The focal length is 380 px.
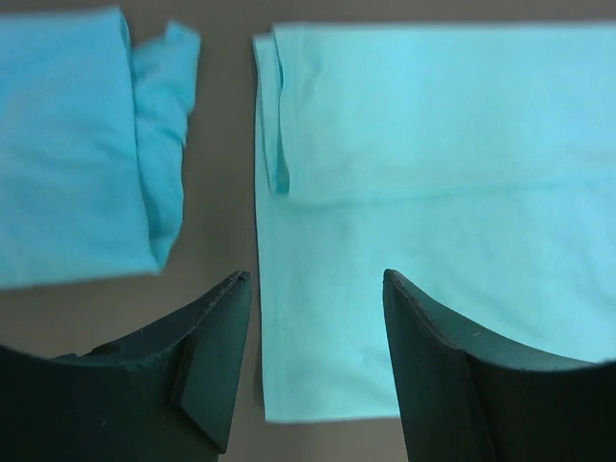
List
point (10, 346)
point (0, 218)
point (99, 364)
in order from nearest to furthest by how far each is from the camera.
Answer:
point (99, 364) → point (0, 218) → point (10, 346)

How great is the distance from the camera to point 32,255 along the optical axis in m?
0.246

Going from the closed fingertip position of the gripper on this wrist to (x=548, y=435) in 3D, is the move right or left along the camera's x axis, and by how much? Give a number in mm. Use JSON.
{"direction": "right", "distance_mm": 30}

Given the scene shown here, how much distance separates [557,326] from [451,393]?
29.0 cm

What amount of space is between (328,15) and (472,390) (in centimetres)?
31.4

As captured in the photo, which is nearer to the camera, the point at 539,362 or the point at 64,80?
the point at 539,362

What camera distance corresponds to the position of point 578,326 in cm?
30.2

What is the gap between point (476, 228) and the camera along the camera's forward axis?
0.301 meters

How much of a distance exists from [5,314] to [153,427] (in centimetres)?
30.0

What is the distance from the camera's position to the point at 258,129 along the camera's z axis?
29.7 cm

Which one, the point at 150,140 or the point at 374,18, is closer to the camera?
the point at 150,140

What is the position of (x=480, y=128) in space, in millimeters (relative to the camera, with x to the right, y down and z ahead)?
(136, -84, 304)

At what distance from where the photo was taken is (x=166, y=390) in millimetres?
69

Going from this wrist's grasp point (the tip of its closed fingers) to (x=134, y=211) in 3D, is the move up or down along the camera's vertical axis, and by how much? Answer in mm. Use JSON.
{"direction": "up", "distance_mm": 33}

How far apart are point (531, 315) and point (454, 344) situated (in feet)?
0.888

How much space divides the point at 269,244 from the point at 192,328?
0.670ft

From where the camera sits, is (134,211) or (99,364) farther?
(134,211)

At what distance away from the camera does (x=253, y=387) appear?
0.951ft

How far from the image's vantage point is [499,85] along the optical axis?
0.306 metres

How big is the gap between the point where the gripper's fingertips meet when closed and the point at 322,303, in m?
0.149

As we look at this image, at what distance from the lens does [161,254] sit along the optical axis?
0.272 metres

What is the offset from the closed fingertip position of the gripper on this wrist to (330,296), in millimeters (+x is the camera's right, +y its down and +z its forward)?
(13, 32, 144)

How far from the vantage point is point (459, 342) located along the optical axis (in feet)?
0.261

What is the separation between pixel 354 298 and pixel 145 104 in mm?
218

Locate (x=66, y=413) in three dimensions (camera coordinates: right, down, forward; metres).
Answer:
(-0.032, 0.023, 0.048)

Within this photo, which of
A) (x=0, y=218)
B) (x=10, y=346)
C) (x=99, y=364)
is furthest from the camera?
(x=10, y=346)

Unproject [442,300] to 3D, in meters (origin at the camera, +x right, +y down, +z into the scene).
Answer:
(0.103, 0.055, 0.297)
